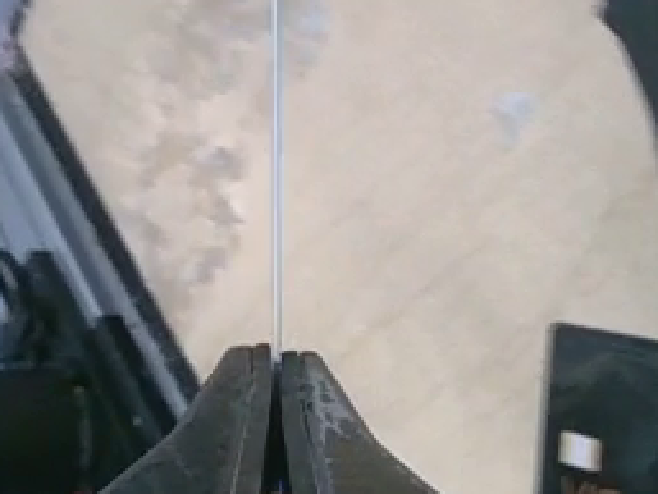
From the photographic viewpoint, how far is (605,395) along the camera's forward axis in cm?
29.9

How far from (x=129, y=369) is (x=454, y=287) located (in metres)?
0.196

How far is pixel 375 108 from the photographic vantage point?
376mm

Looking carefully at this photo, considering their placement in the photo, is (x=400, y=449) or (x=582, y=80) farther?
(x=400, y=449)

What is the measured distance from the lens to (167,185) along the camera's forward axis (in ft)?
1.588

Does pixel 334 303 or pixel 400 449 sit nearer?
pixel 400 449

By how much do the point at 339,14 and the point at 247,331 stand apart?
0.415ft

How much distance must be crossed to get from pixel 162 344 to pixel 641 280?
0.250 metres

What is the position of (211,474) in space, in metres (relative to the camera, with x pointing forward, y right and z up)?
(0.096, -0.010, -0.019)

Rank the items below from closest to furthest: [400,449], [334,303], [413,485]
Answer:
[413,485]
[400,449]
[334,303]

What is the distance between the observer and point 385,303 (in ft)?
1.214

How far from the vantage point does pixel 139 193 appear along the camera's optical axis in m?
0.503

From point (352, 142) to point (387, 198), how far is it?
28 millimetres

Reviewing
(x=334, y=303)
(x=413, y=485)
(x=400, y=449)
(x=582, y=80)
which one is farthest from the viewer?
(x=334, y=303)

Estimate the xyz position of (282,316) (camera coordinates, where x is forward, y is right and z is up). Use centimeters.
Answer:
(41.3, -1.7, -2.5)

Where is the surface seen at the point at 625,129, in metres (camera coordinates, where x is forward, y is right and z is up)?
(0.297, 0.079, 0.032)

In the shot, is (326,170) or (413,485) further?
(326,170)

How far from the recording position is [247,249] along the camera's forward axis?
17.07 inches

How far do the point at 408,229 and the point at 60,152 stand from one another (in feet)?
0.897

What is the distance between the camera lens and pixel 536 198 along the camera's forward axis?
12.60 inches

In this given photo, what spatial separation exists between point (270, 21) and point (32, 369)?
0.626 ft

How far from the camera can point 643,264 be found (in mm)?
291

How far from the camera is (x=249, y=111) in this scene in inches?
17.20
